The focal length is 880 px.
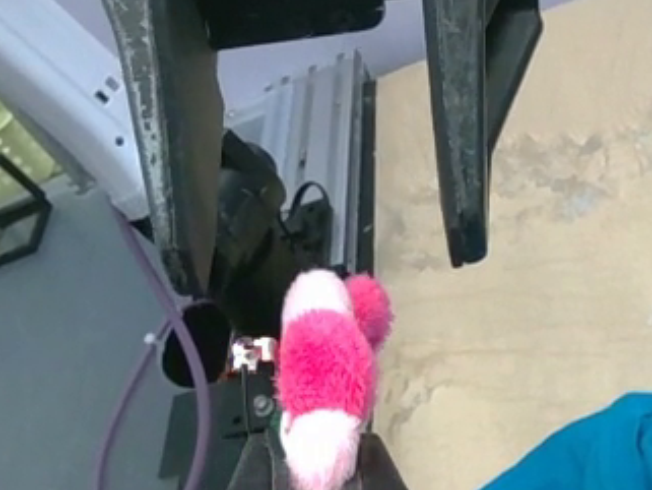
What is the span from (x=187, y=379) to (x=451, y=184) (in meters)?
0.521

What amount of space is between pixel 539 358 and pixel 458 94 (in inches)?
15.78

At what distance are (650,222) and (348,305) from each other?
1.441 ft

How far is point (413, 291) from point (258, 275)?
0.345ft

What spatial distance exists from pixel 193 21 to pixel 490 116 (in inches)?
2.41

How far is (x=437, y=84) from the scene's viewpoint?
0.454 ft

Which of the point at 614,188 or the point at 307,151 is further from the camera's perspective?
the point at 307,151

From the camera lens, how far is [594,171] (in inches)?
23.15

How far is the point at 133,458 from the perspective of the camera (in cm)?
61.2

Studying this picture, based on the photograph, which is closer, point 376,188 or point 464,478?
point 464,478

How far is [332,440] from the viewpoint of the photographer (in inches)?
4.83

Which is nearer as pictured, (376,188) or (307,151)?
(376,188)

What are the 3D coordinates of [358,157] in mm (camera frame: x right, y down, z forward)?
(27, -71, 712)

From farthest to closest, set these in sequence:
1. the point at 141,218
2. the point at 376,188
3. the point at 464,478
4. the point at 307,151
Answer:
the point at 307,151
the point at 376,188
the point at 141,218
the point at 464,478

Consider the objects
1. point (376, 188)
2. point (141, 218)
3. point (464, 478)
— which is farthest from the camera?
point (376, 188)

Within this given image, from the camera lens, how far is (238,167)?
546mm

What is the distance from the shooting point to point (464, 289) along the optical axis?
57.7cm

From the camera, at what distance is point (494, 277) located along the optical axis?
0.570 meters

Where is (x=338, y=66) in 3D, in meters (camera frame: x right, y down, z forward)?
(0.012, -0.166, 0.814)

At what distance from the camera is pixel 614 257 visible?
1.752 feet

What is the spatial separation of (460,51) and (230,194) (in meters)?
0.409

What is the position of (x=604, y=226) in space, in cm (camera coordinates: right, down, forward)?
(17.5, -1.2, 55.2)

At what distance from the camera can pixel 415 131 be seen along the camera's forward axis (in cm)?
71.4
